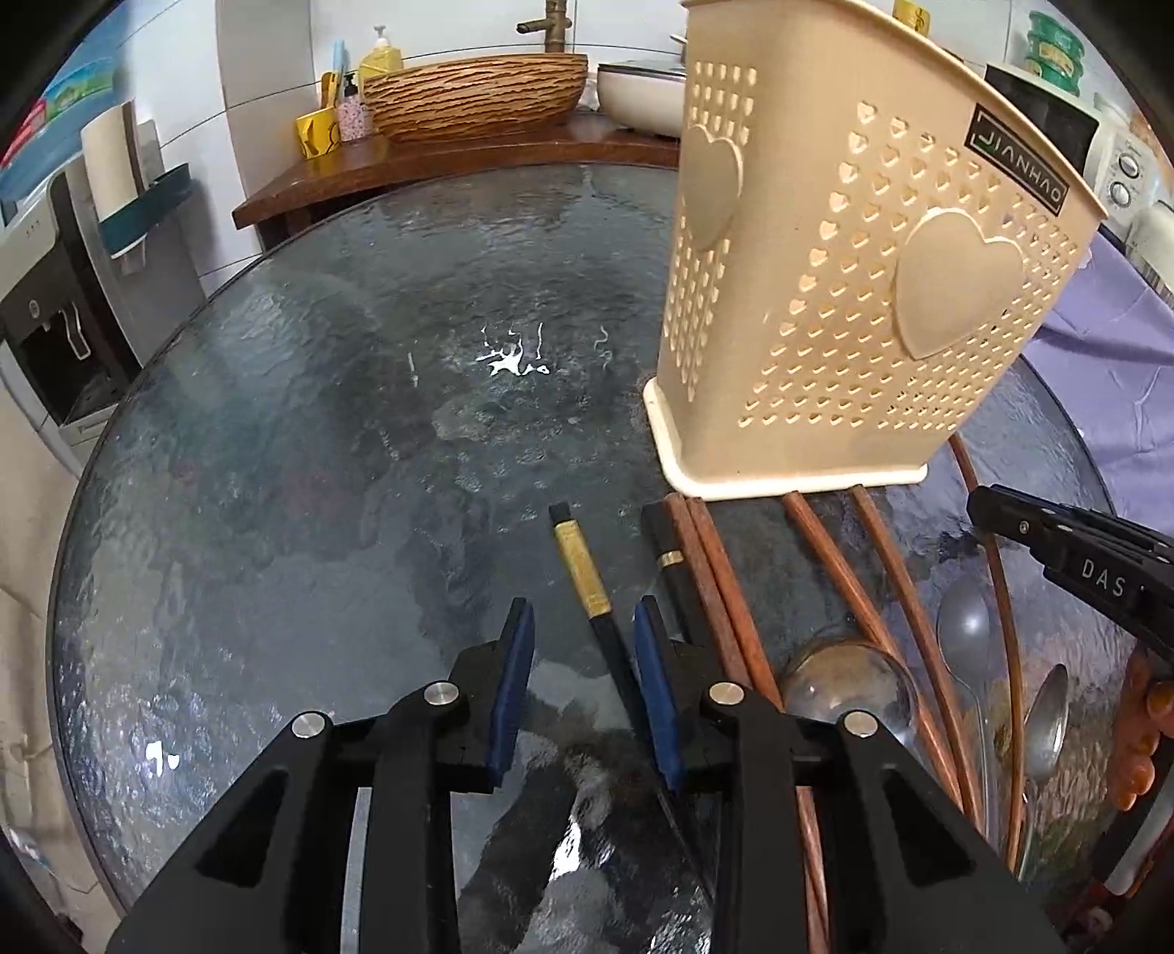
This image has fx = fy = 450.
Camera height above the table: 13 centimetres
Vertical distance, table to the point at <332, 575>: 0 centimetres
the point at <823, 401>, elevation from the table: 5 centimetres
